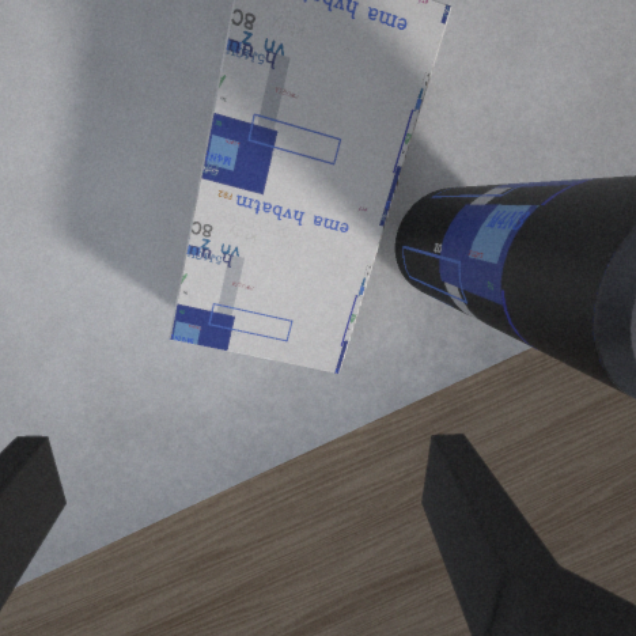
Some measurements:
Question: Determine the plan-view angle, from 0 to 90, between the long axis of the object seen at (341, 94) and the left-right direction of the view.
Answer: About 74°

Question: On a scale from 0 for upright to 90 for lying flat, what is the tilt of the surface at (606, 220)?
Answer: About 0°

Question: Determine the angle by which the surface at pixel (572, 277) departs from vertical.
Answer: About 0°

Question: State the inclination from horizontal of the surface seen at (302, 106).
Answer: About 0°

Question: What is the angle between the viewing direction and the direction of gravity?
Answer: About 18°

